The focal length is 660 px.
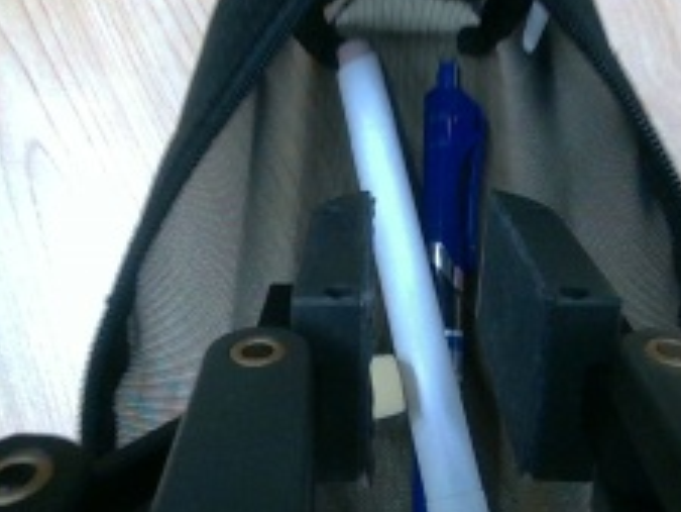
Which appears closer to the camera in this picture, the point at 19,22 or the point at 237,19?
the point at 237,19

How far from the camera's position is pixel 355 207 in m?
0.103

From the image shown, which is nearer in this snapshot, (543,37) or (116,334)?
(116,334)

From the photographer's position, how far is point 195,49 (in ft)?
0.639

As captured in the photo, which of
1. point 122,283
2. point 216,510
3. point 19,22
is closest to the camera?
point 216,510

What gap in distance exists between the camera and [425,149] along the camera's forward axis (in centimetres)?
17.7

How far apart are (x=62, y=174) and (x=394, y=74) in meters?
0.100

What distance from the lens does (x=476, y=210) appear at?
0.173 m

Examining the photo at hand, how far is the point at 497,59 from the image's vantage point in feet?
0.612

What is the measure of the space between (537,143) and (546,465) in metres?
0.119

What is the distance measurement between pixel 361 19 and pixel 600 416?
145 millimetres

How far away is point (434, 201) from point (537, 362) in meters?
0.098

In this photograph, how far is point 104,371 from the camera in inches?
3.89

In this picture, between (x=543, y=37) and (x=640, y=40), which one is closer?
(x=543, y=37)

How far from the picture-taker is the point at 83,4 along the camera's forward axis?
201 mm

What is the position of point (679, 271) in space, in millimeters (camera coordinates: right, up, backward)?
(53, -2, -101)

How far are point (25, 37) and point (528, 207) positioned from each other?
0.563 feet

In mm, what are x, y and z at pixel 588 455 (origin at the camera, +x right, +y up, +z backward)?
(30, -24, -79)

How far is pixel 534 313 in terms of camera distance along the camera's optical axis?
0.079m

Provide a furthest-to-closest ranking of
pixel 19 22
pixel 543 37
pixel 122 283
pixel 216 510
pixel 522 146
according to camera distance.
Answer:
pixel 19 22, pixel 522 146, pixel 543 37, pixel 122 283, pixel 216 510

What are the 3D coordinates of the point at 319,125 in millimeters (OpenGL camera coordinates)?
(-6, 37, -187)

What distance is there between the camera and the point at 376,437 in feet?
0.550

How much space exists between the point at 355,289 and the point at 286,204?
4.19 inches
